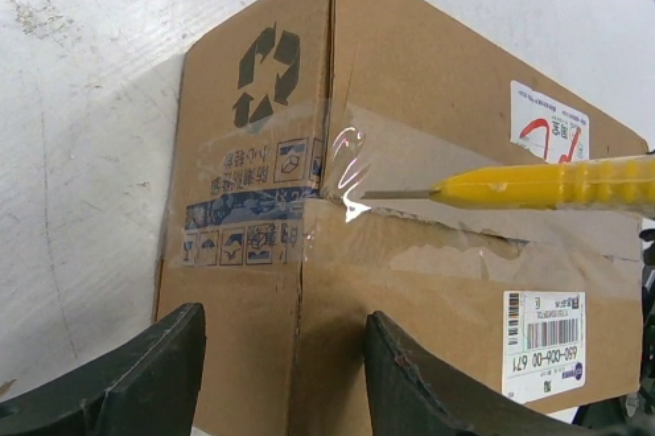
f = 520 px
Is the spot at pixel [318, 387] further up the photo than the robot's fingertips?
No.
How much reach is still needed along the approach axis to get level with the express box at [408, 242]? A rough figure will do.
It's 0.03 m.
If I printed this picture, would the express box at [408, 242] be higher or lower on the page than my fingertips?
In the picture, the express box at [408, 242] appears higher than the fingertips.
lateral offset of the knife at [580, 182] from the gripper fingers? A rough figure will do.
0.06 m right, roughly.
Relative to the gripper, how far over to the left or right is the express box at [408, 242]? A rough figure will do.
Should be 0.04 m right.
